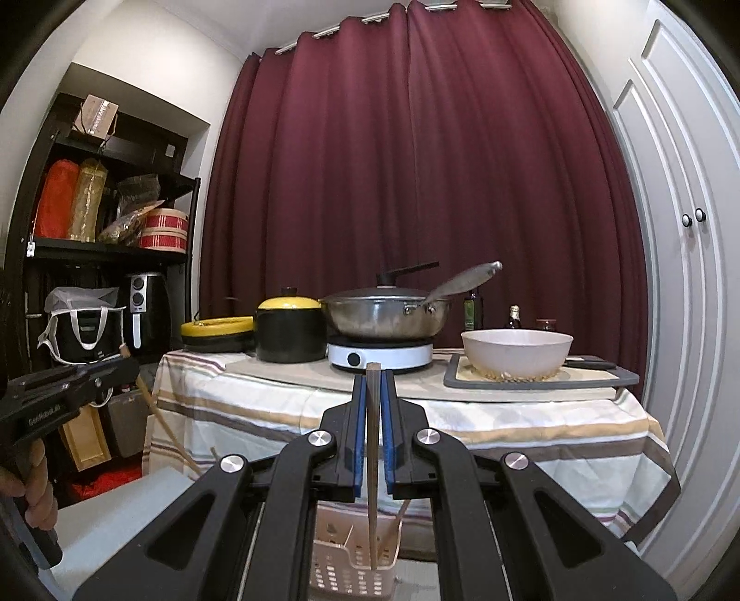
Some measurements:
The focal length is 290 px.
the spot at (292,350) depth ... 72cm
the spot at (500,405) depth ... 43cm
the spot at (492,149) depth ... 82cm
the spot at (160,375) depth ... 71cm
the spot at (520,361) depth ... 43cm
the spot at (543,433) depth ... 35cm
